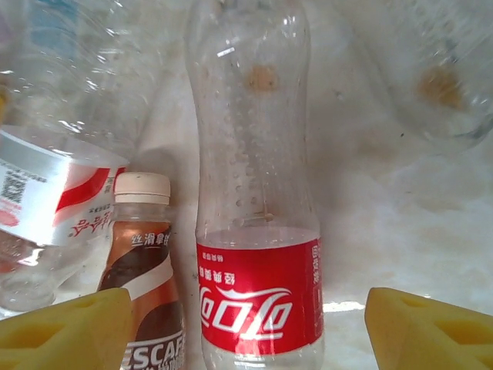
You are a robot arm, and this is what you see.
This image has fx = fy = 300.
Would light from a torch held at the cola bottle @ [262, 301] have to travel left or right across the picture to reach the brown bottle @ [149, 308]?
left

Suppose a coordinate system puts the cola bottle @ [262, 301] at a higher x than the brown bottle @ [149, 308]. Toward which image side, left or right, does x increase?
right

